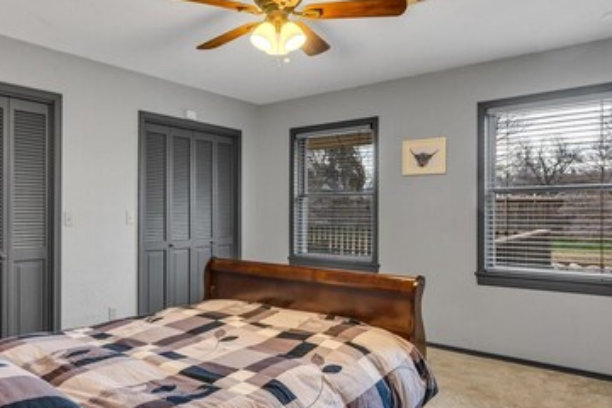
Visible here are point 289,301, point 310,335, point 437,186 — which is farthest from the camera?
point 437,186

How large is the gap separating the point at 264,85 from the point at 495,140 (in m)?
2.17

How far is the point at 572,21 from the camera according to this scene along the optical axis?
3.50 m

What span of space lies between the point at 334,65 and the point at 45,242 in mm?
2759

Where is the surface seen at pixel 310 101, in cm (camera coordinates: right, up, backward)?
(2, 109, -541)

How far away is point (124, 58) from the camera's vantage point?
3.99 meters

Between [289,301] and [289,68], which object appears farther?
[289,68]

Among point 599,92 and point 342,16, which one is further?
point 599,92

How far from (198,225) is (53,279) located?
1646 millimetres

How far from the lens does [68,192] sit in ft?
12.4

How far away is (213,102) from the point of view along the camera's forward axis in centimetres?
518

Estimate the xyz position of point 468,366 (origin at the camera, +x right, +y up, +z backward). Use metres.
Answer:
(1.25, -1.28, -4.01)

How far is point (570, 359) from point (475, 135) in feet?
6.20

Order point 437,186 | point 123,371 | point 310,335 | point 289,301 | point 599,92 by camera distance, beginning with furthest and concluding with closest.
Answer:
point 437,186 → point 599,92 → point 289,301 → point 310,335 → point 123,371

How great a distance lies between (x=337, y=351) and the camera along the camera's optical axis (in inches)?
86.1

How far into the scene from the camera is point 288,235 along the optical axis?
5494 mm

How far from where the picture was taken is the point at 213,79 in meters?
4.66

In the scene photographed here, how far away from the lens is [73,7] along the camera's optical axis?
300 cm

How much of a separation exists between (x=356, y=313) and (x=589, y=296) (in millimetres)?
2102

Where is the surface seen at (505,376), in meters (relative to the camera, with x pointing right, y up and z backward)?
(1.45, -1.27, -3.78)

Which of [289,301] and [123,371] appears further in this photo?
[289,301]

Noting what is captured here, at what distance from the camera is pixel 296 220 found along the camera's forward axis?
5503 millimetres

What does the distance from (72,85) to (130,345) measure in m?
2.53
